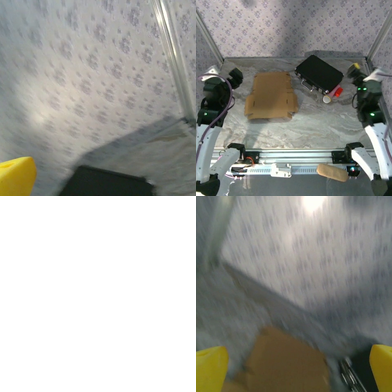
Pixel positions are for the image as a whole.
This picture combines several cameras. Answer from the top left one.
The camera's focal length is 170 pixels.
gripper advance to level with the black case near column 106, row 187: 23.0 centimetres
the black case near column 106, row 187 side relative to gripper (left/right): left
